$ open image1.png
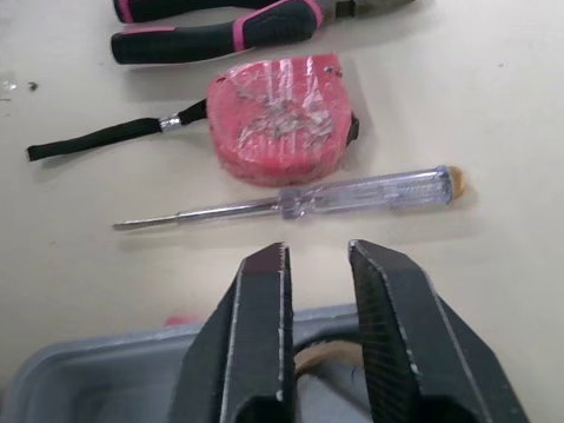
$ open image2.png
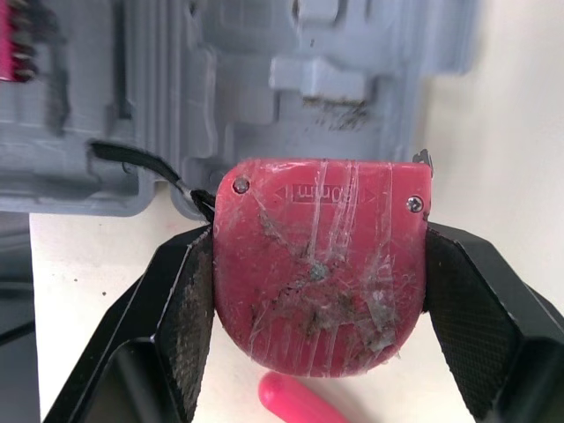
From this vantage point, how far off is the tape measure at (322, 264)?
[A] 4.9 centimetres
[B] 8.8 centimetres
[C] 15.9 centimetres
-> B
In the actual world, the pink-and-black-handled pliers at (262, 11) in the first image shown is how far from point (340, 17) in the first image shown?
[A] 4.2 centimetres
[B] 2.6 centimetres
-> A
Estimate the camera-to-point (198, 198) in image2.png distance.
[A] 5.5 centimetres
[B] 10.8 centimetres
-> B
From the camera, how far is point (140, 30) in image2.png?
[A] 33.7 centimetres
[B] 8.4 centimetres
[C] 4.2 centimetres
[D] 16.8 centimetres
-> D
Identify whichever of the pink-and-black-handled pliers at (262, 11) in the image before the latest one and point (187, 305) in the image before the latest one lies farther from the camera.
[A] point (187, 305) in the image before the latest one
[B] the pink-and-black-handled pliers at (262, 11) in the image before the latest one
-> B
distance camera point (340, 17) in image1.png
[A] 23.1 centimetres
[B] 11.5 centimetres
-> A
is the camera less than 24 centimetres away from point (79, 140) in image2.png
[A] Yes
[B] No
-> A
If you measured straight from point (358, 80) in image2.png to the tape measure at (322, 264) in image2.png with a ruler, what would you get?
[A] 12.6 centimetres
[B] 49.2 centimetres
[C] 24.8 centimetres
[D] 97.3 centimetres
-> A
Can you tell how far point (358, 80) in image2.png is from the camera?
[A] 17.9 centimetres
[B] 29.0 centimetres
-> A
